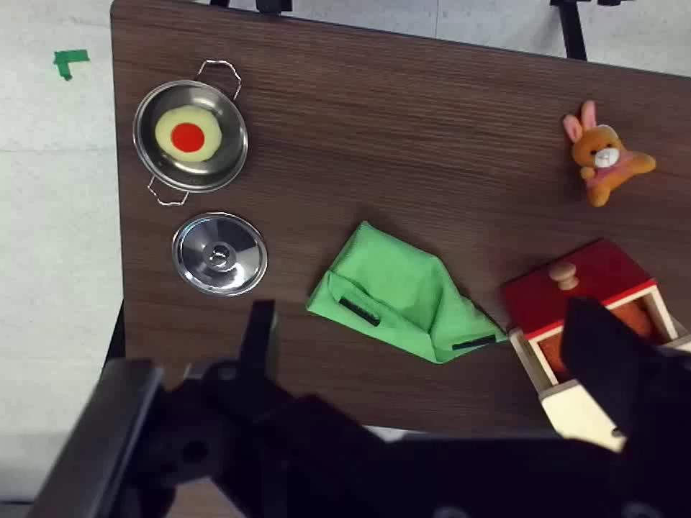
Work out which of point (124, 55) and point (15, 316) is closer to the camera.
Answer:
point (124, 55)
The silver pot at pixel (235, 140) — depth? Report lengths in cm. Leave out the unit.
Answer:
47
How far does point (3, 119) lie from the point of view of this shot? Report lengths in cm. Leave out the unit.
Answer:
116
